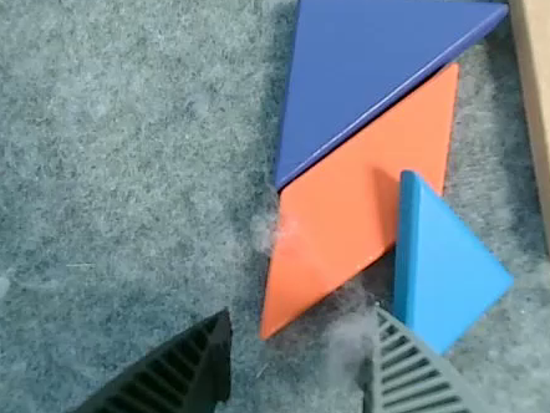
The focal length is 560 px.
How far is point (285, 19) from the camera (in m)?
0.142
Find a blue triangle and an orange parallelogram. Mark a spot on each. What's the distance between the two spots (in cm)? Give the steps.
Blue triangle: pixel (365, 49), depth ≈ 12.8 cm
Orange parallelogram: pixel (337, 210), depth ≈ 12.5 cm
Difference across the image ≈ 3.7 cm
Depth difference = 12.8 - 12.5 = 0.3 cm
Distance = √(difference across the image² + depth difference²) = √(3.7² + 0.3²) = 3.7 cm
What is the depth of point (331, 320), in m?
0.133
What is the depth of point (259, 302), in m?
0.136
